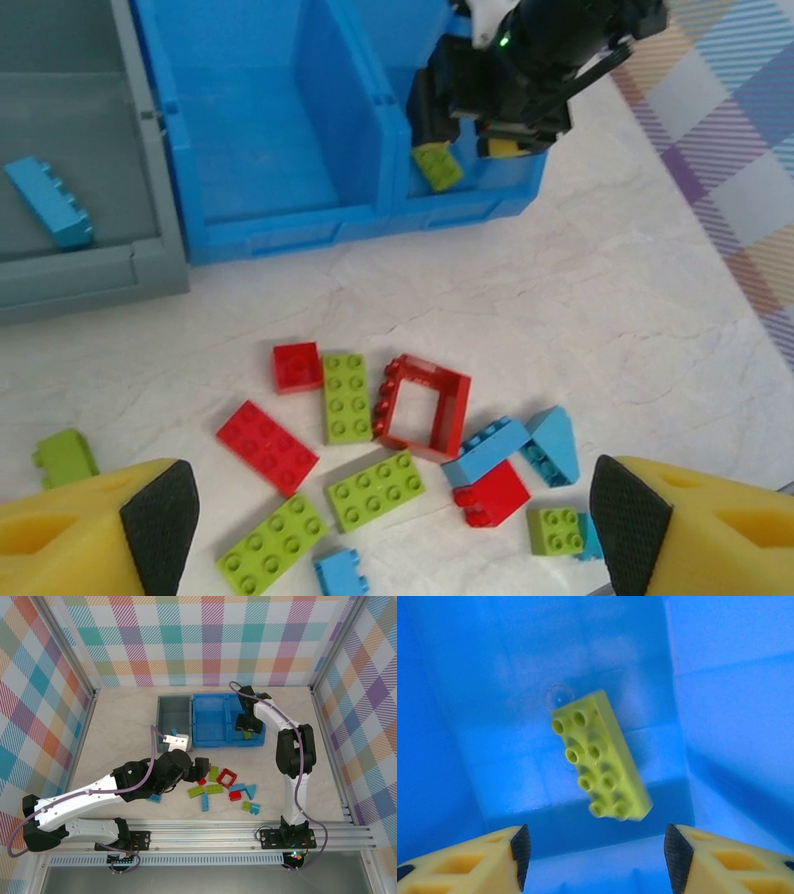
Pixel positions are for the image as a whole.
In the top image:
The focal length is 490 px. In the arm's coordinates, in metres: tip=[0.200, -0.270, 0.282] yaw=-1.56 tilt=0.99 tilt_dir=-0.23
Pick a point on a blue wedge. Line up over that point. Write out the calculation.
Blue wedge: at (551, 444)
Going straight down, the gripper lands at: (258, 538)
Error right in the image ≈ 0.211 m
Error up in the image ≈ 0.065 m
Image right, in the arm's axes = (cos(yaw), sin(yaw)) = (cos(-1.56), sin(-1.56)) = (0.011, -1.000)
Image up, in the arm's axes = (-sin(yaw), cos(yaw)) = (1.000, 0.011)
Move = error right * image right + error up * image up = 0.211 * (0.011, -1.000) + 0.065 * (1.000, 0.011) = (0.067, -0.210) m
New position = tip + move = (0.200, -0.270) + (0.067, -0.210) = (0.267, -0.480) m
Distance to move = sqrt(0.067^2 + (-0.210)^2) = 0.220 m
Lined up to begin with (within 0.02 m)? 0.220 >= 0.02, so no
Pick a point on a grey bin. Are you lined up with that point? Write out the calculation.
Grey bin: at (74, 292)
Going straight down, the gripper lands at: (258, 538)
Error right in the image ≈ -0.130 m
Error up in the image ≈ 0.135 m
Image right, in the arm's axes = (cos(yaw), sin(yaw)) = (cos(-1.56), sin(-1.56)) = (0.011, -1.000)
Image up, in the arm's axes = (-sin(yaw), cos(yaw)) = (1.000, 0.011)
Move = error right * image right + error up * image up = -0.130 * (0.011, -1.000) + 0.135 * (1.000, 0.011) = (0.134, 0.131) m
New position = tip + move = (0.200, -0.270) + (0.134, 0.131) = (0.334, -0.139) m
Distance to move = sqrt(0.134^2 + 0.131^2) = 0.187 m
Lined up (within 0.02 m)? 0.187 >= 0.02, so no
